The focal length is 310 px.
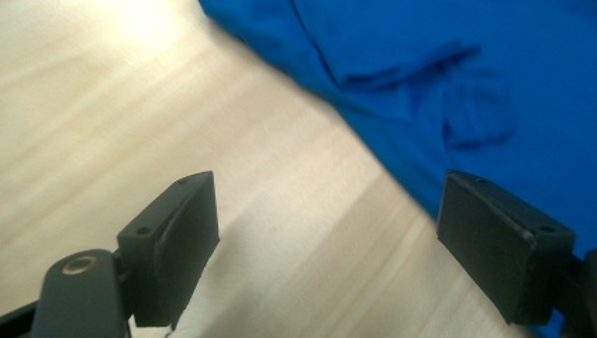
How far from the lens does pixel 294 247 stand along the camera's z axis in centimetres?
11.7

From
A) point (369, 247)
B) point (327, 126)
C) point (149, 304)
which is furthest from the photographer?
point (327, 126)

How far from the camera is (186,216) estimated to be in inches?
2.97

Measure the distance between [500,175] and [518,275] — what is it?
0.258 feet

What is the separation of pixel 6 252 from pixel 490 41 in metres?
0.241

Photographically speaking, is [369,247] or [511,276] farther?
[369,247]

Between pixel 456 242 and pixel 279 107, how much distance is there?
0.094 m

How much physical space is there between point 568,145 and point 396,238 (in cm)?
9.6

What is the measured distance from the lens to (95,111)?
13.9 centimetres

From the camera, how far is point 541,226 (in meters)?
0.064

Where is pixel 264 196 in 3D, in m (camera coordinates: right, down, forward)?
(-0.014, 0.011, 0.125)

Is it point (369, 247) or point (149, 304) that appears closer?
point (149, 304)

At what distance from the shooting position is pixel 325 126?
142mm

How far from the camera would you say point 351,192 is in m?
0.128

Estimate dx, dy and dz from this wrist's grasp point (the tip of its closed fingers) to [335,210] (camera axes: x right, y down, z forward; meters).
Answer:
(0.005, 0.009, 0.011)

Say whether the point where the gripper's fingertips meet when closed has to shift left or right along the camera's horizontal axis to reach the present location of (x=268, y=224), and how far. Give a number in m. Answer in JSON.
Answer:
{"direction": "left", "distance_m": 0.022}

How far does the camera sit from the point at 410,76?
0.141m

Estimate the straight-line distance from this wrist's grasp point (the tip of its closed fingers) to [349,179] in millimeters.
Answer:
21

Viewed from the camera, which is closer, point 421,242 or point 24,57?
point 421,242

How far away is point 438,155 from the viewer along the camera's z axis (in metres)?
0.125

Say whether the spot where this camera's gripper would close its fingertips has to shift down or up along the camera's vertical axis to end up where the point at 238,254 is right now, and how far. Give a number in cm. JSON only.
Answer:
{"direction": "down", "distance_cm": 2.5}

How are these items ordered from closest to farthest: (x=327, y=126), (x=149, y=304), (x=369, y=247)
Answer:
1. (x=149, y=304)
2. (x=369, y=247)
3. (x=327, y=126)

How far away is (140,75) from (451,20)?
0.171 meters

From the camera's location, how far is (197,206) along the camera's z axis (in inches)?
3.24

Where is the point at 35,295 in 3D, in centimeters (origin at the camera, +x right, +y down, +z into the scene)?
(-9.1, 4.4, 10.5)

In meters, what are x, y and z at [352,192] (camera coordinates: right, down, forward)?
(0.022, 0.010, 0.128)

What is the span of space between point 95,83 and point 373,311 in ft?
0.523
